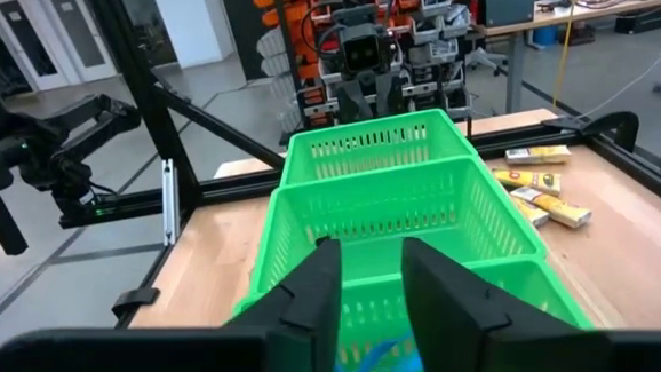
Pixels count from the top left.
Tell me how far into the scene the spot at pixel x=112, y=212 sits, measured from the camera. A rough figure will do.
Approx. 28 in
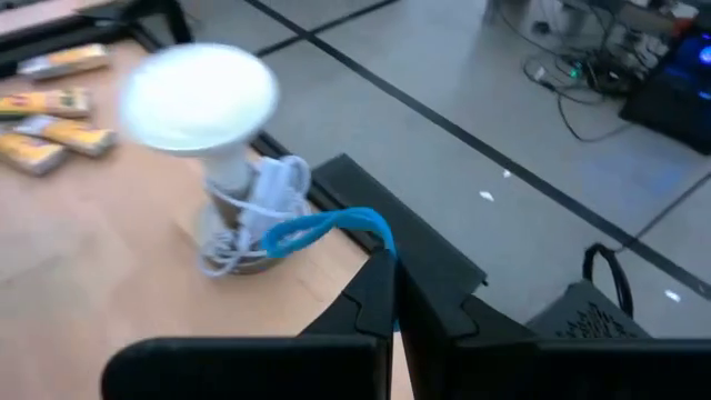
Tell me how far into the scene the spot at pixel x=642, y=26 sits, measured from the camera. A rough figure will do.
Approx. 69 in
